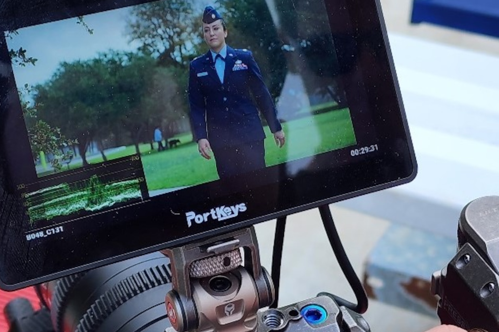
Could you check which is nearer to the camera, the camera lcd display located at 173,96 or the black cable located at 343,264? the camera lcd display
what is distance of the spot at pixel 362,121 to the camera 481 mm
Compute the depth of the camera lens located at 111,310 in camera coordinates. 534 mm
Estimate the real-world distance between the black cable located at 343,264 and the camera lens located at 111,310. 98 mm
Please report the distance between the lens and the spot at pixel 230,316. 469 mm
